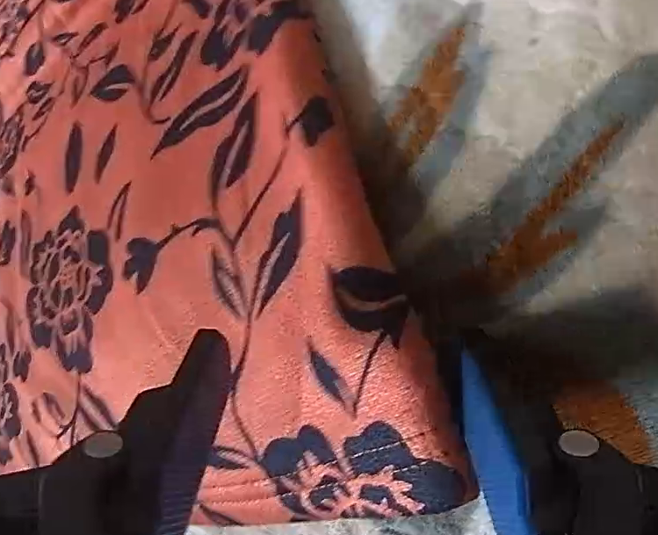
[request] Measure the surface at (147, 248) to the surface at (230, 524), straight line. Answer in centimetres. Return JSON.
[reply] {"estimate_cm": 10}
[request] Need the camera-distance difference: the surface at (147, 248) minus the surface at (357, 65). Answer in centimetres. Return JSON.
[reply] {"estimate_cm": 4}
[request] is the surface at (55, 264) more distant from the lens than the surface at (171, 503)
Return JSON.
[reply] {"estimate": true}
